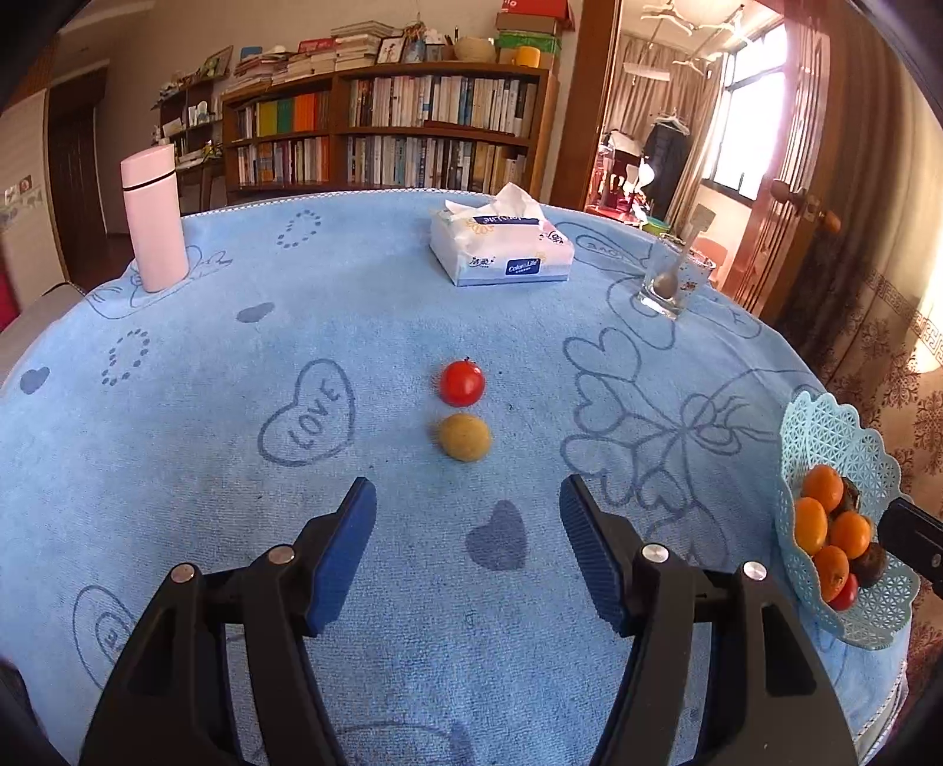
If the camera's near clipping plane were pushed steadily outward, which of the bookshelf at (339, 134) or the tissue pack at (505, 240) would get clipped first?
the tissue pack
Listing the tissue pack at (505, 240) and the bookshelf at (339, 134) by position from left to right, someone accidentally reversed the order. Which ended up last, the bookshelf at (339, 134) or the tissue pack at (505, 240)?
the bookshelf
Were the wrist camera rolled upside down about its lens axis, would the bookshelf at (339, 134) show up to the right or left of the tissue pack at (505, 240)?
right
